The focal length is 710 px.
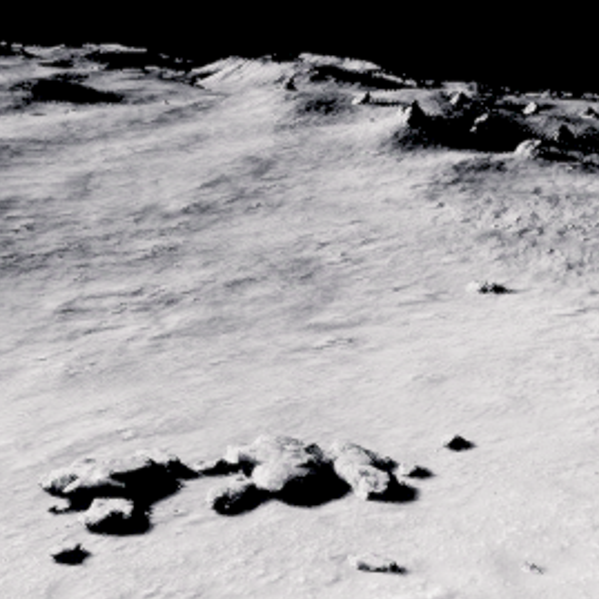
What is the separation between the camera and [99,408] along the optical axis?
791 inches

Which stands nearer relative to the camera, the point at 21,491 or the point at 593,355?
the point at 21,491

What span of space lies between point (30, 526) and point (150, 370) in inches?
456

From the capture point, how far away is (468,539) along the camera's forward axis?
39.5 feet

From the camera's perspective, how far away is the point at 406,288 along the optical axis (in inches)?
1524

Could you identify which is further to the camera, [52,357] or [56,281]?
[56,281]

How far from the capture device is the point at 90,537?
12.3 meters

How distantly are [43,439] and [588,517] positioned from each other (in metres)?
11.7

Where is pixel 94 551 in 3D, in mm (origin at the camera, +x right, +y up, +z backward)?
(-3380, -4026, -11785)

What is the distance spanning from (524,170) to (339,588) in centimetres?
6955

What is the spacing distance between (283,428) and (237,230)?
34145 millimetres

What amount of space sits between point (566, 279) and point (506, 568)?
99.0ft

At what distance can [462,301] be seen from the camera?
35648 millimetres

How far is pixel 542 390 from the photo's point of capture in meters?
20.6

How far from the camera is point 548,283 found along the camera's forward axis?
38.4 meters

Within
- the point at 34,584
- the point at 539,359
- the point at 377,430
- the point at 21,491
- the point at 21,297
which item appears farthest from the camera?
the point at 21,297

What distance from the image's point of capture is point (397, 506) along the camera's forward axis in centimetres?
1341

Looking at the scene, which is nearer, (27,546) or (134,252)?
(27,546)

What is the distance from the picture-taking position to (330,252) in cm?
4639

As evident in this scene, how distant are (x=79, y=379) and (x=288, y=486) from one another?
1190cm

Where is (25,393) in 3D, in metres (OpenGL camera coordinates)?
(-8.65, -2.96, -21.82)

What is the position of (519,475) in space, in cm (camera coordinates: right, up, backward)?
(378, -305, -1470)

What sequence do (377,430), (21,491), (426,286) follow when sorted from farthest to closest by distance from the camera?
1. (426,286)
2. (377,430)
3. (21,491)
